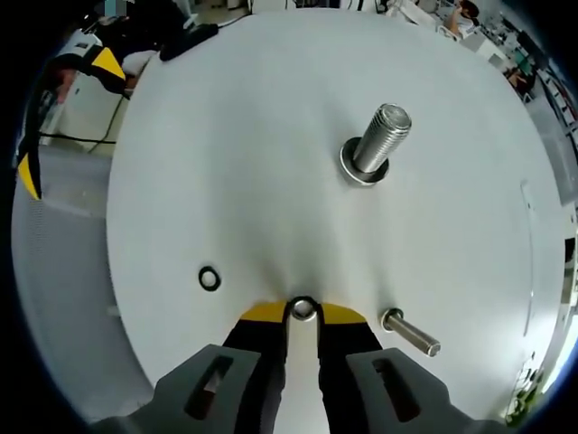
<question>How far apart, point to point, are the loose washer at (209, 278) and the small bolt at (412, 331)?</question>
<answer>139mm</answer>
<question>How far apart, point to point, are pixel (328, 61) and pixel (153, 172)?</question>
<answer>215mm</answer>
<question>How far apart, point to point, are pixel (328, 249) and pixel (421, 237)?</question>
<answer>76mm</answer>
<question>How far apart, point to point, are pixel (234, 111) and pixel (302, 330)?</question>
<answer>186mm</answer>
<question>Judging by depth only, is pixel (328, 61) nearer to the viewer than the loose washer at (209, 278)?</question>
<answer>Nope</answer>
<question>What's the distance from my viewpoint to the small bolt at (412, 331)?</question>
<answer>83mm</answer>
